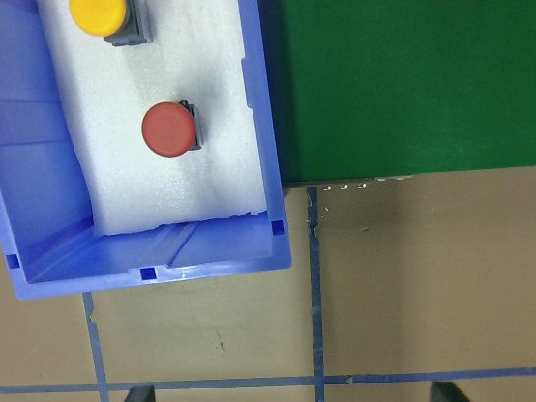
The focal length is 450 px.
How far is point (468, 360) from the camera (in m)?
0.47
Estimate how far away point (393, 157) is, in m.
0.35
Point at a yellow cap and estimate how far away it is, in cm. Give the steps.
Position in the image: (98, 16)
Edges: (73, 18), (125, 18)
Size in the image = 125 - 73 = 52 px
Physical size ≈ 3.5 cm
Depth = focal length · physical size / size in the image = 450 · 3.5 / 52 = 30.3 cm
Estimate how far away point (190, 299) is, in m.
0.47
